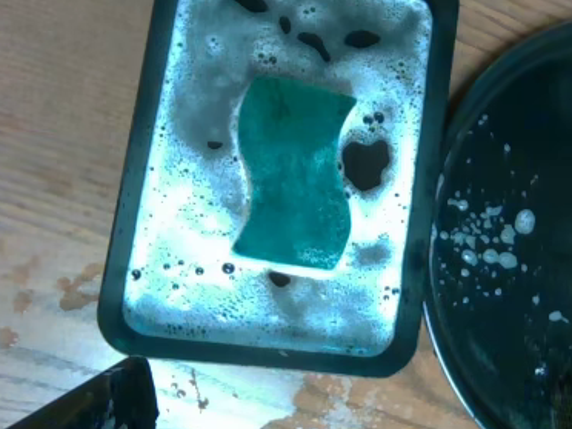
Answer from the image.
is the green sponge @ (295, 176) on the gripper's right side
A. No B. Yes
A
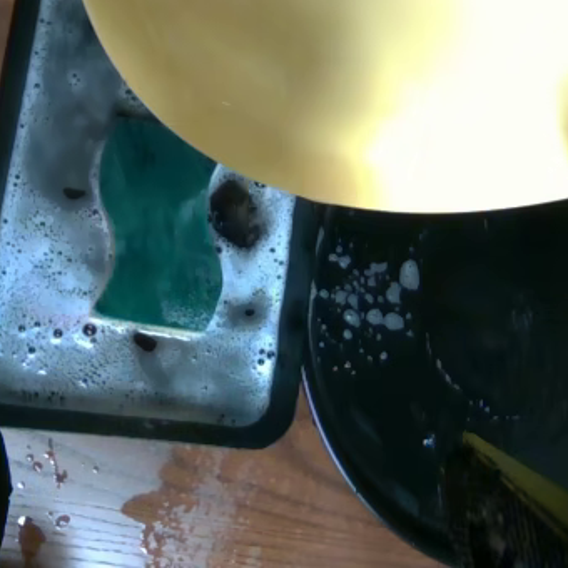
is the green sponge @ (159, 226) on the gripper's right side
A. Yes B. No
B
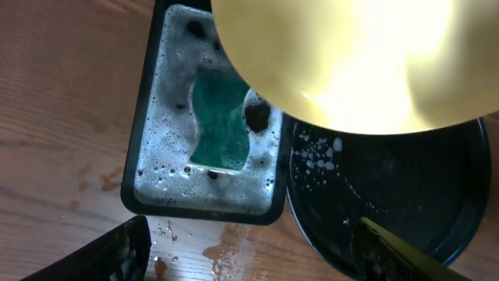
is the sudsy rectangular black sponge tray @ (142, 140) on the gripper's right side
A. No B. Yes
A
